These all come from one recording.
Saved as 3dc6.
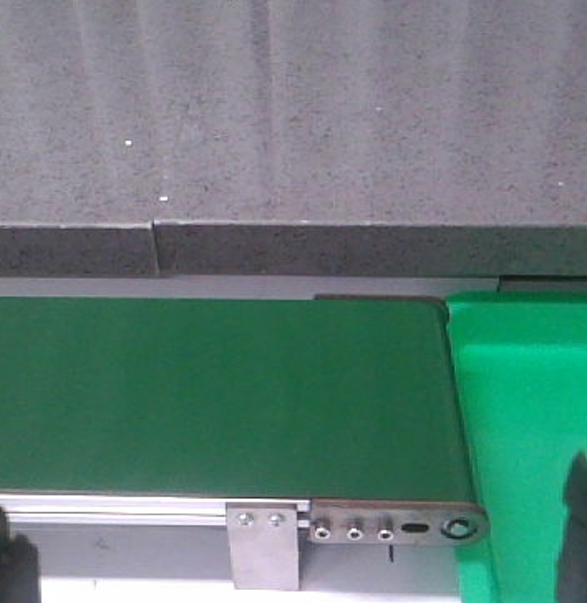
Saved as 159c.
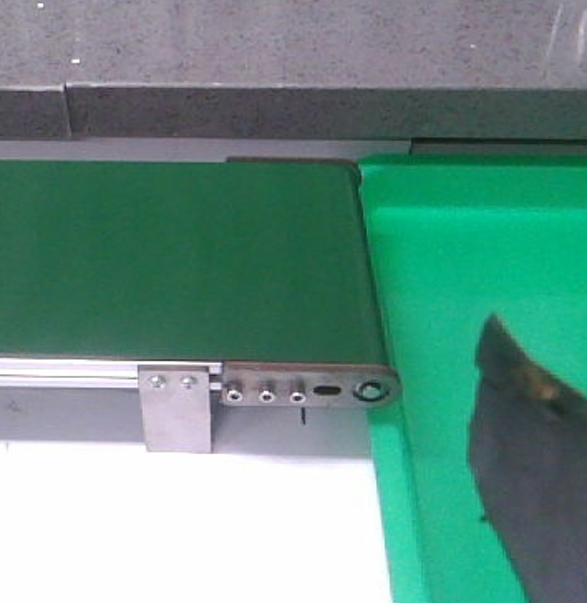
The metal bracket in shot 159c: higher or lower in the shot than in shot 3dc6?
higher

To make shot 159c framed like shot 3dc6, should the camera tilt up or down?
up

